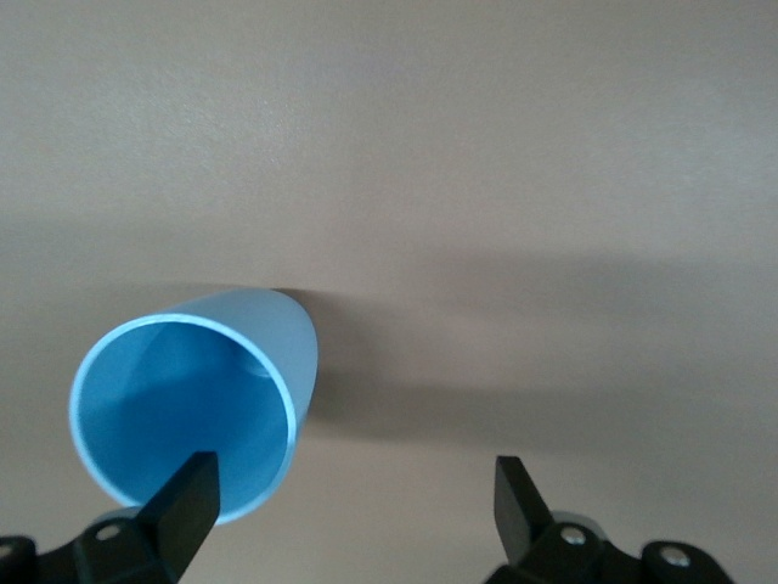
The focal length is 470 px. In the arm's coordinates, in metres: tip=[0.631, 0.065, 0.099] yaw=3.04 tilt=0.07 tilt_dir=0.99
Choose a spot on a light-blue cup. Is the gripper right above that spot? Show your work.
Light-blue cup: at (214, 371)
Spot straight below the gripper: (376, 368)
Offset right in the picture ≈ -0.085 m
Offset up in the picture ≈ 0.004 m
Picture right, in the arm's axes = (cos(yaw), sin(yaw)) = (cos(3.04), sin(3.04)) = (-0.995, 0.101)
Picture up, in the arm's axes = (-sin(yaw), cos(yaw)) = (-0.101, -0.995)
Move = offset right · picture right + offset up · picture up = -0.085 · (-0.995, 0.101) + 0.004 · (-0.101, -0.995) = (0.084, -0.013) m
Target = tip + move = (0.631, 0.065) + (0.084, -0.013) = (0.715, 0.052) m
Length of the move = √(0.084² + (-0.013)²) = 0.085 m
Lined up (within 0.02 m)? 0.085 ≥ 0.02, so no
